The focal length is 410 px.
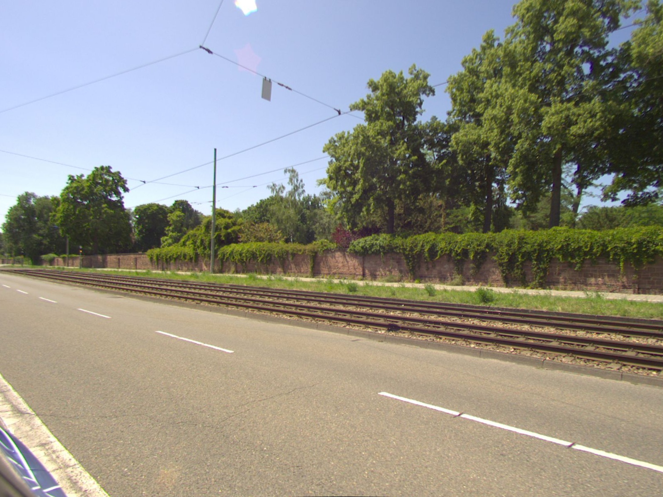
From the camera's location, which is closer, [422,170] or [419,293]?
[419,293]

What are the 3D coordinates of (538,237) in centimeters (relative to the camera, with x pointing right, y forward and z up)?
(992, 1943, 51)

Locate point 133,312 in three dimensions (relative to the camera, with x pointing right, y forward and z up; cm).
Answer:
(-550, 1171, -172)

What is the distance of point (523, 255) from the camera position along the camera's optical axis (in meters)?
19.9

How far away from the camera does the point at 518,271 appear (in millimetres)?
20183

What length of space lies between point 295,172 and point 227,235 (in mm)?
19190

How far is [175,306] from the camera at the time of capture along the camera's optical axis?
536 inches

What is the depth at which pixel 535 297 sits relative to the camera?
13083 millimetres

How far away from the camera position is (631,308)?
10904 mm

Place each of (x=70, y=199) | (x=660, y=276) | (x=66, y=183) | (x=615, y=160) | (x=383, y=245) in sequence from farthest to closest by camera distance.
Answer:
(x=66, y=183) → (x=70, y=199) → (x=383, y=245) → (x=615, y=160) → (x=660, y=276)

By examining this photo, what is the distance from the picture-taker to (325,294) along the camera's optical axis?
57.8 feet

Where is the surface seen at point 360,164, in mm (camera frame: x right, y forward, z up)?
(2136, 30444, 6053)

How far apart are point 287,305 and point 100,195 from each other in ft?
218

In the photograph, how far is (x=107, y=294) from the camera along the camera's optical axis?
61.5 ft

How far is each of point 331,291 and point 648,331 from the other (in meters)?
12.0

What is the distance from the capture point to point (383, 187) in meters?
31.4

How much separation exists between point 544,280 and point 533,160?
6.85 m

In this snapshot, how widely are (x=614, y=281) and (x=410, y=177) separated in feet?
42.4

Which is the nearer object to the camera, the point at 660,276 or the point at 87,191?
the point at 660,276

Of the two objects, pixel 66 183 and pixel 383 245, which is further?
pixel 66 183

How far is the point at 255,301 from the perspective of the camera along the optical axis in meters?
15.3

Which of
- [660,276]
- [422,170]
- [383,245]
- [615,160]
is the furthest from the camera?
[422,170]

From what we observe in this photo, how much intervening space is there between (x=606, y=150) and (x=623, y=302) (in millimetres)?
12327
